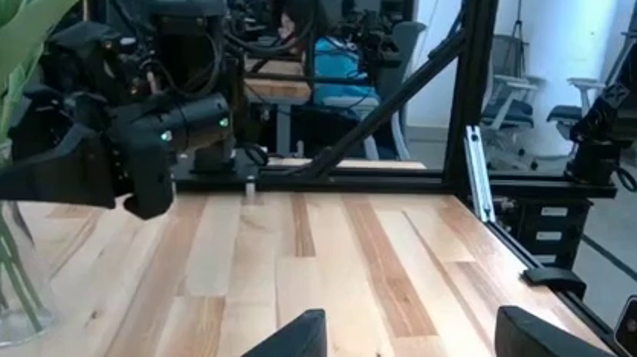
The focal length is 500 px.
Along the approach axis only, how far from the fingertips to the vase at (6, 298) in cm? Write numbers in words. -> twenty-two centimetres
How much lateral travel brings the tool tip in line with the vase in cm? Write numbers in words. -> left twenty-seven centimetres
